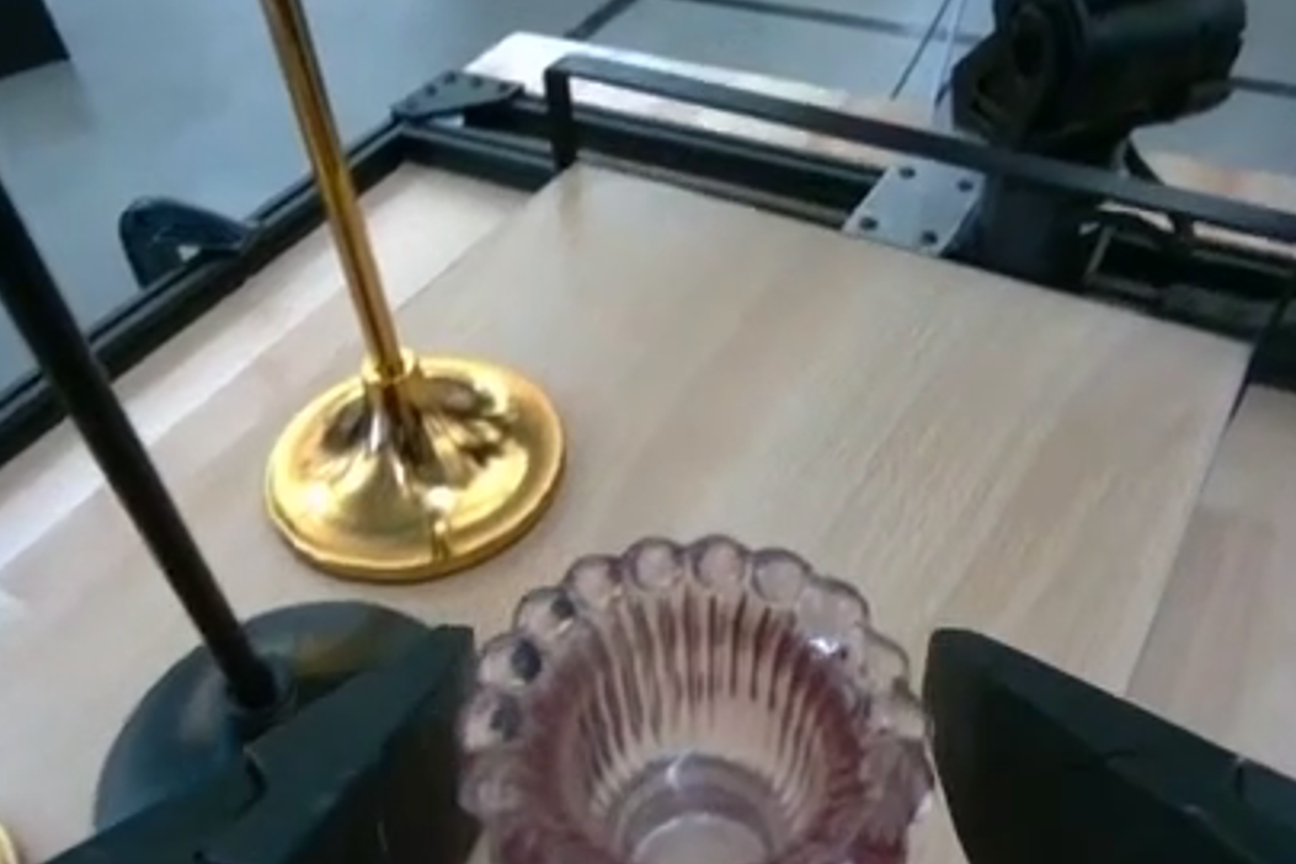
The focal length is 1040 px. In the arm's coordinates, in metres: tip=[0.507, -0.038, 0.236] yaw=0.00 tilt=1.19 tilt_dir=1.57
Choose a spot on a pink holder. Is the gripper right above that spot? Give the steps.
Pink holder: pixel (692, 769)
Going straight down, the gripper lands at: (706, 670)
Gap right in the image: about -0.002 m
Gap up in the image: about -0.009 m
Image right, in the arm's axes = (cos(yaw), sin(yaw)) = (cos(0.00), sin(0.00)) = (1.000, 0.000)
Image up, in the arm's axes = (-sin(yaw), cos(yaw)) = (0.000, 1.000)
Move = gap right * image right + gap up * image up = -0.002 * (1.000, 0.000) + (-0.009) * (0.000, 1.000) = (-0.002, -0.009) m
New position = tip + move = (0.507, -0.038) + (-0.002, -0.009) = (0.505, -0.047) m
Distance to move = sqrt((-0.002)^2 + (-0.009)^2) = 0.009 m
Lined up (within 0.02 m)? 0.009 < 0.02, so yes
